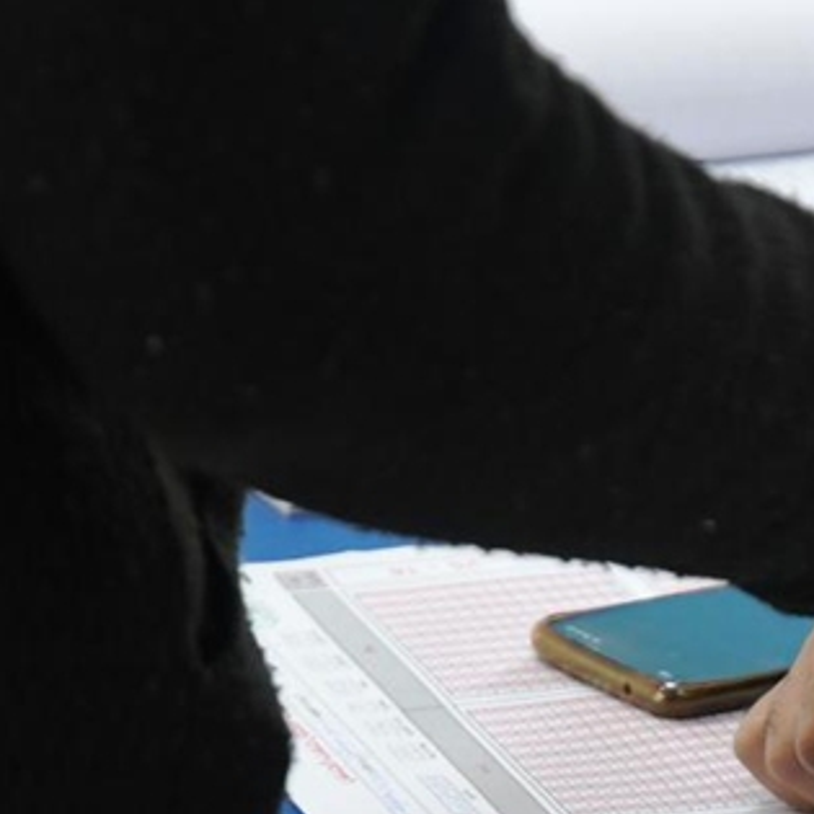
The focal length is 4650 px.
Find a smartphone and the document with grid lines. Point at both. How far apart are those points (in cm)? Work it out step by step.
Smartphone: pixel (675, 649), depth ≈ 130.1 cm
Document with grid lines: pixel (667, 789), depth ≈ 122.5 cm
Difference in the image plane ≈ 3.4 cm
Depth difference = 130.1 - 122.5 = 7.6 cm
Total distance = sqrt(difference in the image plane^2 + depth difference^2) = sqrt(3.4^2 + 7.6^2) = 8.3 cm
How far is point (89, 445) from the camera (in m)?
0.881
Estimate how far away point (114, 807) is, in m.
0.893
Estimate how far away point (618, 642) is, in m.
1.308
